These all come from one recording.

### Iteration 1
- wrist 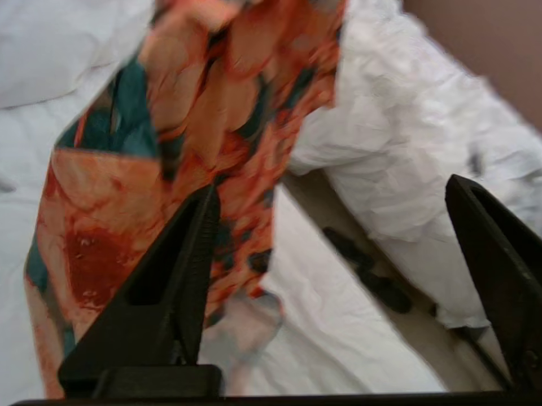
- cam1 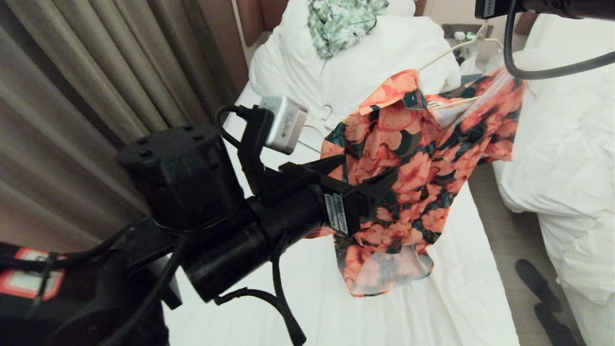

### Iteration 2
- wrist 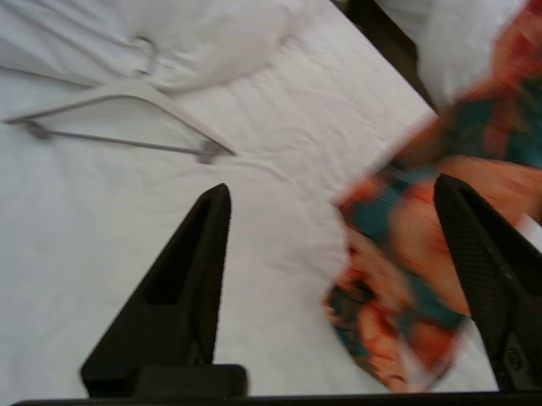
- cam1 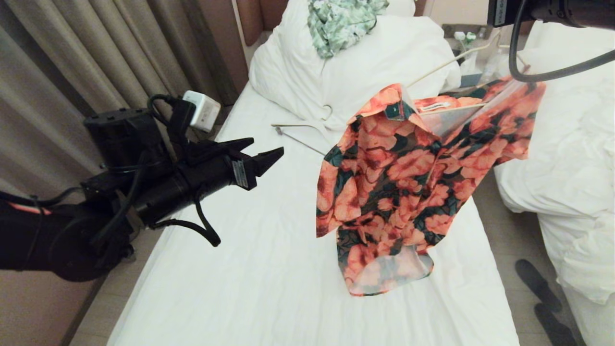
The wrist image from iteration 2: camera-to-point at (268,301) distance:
60.3 centimeters
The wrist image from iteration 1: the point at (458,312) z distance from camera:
115.0 centimeters
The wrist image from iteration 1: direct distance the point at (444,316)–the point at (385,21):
122.3 centimeters
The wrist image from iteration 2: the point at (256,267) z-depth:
63.6 centimeters
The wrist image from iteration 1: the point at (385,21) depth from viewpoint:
154.0 centimeters
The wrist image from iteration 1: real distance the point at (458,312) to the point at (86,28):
130.7 centimeters
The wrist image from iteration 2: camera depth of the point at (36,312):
57.5 centimeters
